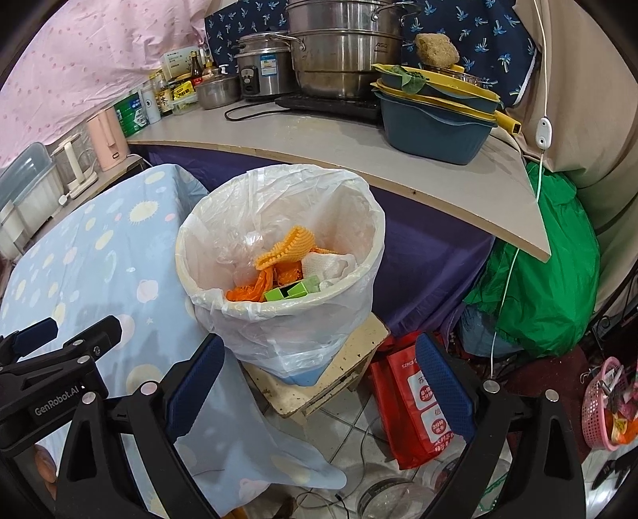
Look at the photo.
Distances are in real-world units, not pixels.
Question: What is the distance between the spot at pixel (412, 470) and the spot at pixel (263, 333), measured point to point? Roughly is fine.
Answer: Taking depth into account, the spot at pixel (412, 470) and the spot at pixel (263, 333) are 812mm apart.

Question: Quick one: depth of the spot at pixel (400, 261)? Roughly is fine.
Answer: The camera sees the spot at pixel (400, 261) at a depth of 526mm.

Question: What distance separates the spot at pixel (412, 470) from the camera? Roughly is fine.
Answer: The depth of the spot at pixel (412, 470) is 591mm.

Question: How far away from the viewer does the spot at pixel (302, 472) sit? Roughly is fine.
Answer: From the lens, the spot at pixel (302, 472) is about 178mm away.

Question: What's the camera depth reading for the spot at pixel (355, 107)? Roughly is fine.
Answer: The distance between the lens and the spot at pixel (355, 107) is 434mm.

